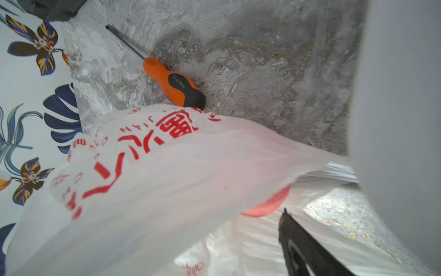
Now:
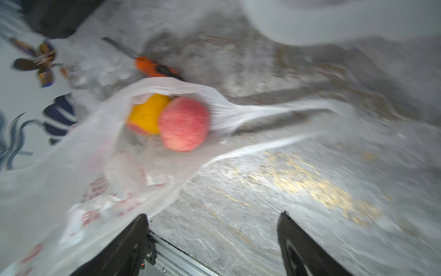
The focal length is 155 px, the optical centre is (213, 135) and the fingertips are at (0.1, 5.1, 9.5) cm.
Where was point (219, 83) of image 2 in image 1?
[257, 110]
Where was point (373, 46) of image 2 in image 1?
out of view
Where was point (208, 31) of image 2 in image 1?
[246, 35]
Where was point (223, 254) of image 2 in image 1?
out of view
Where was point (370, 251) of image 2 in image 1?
out of view
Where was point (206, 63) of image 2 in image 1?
[238, 80]
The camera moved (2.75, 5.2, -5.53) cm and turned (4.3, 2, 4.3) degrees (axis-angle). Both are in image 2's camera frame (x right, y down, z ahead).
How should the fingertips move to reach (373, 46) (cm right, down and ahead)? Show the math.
Match in image 1: out of view, so can't triangulate
Depth by eye ≈ 13.5 cm
Right of the camera ≈ 14.0 cm
Down from the camera ≈ -7.2 cm
From the fingertips = (right, down, depth) − fingertips = (14.0, -7.2, 13.5) − (0.1, 5.1, 9.5) = (13.9, -12.3, 4.0) cm
Would the fingertips close on that exact spot? no
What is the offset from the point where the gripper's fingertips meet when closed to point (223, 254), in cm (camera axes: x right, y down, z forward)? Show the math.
Match in image 1: out of view, so can't triangulate
Depth by eye ≈ 26.8 cm
Right of the camera ≈ 1.8 cm
Down from the camera ≈ 19.2 cm
From the fingertips = (right, down, depth) − fingertips = (1.8, 19.2, 26.8) − (0.1, 5.1, 9.5) = (1.7, 14.1, 17.3) cm
Would the fingertips close on that exact spot? no
